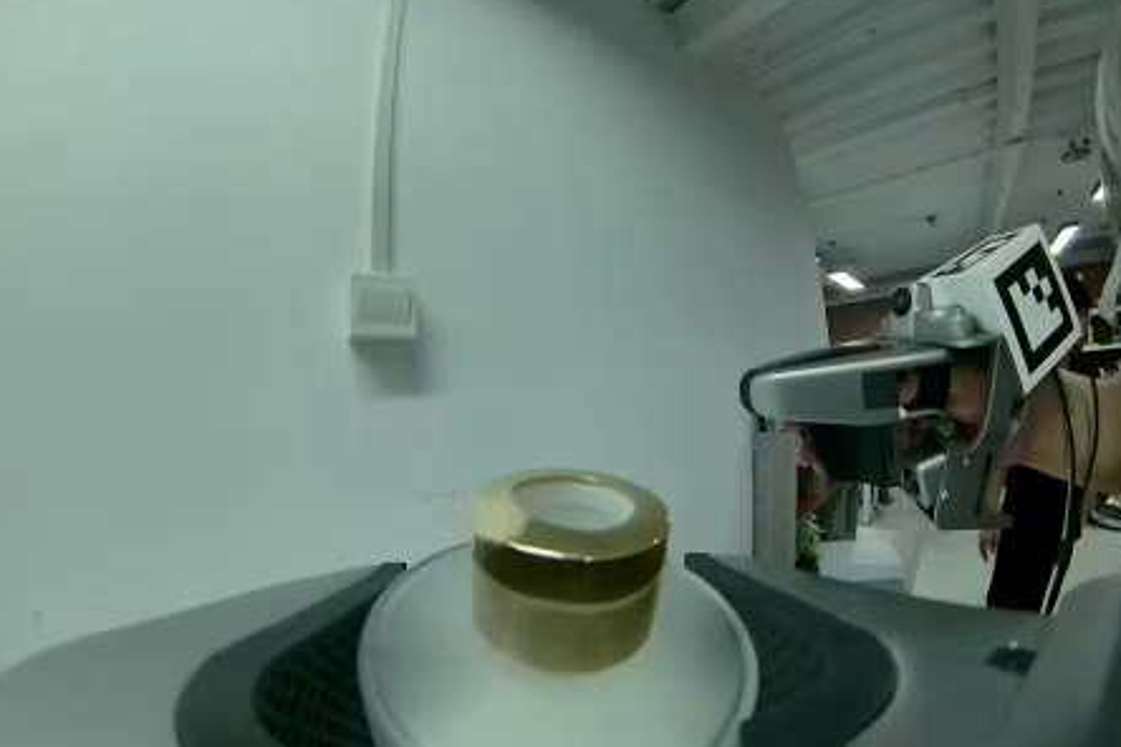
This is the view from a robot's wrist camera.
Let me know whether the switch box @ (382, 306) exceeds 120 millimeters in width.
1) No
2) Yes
1
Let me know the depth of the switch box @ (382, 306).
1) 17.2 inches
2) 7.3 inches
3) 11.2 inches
1
